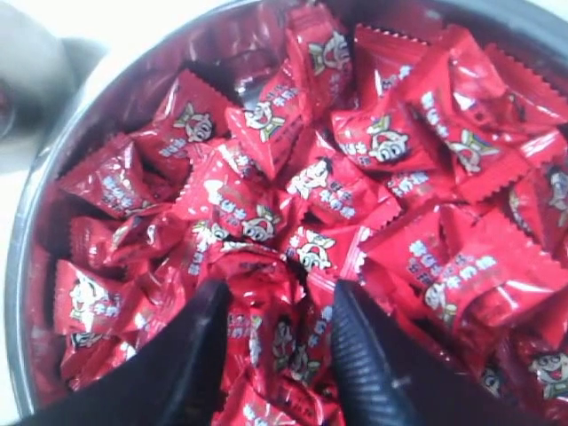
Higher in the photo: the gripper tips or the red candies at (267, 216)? the red candies at (267, 216)
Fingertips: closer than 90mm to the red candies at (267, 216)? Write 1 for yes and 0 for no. 1
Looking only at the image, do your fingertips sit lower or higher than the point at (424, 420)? higher
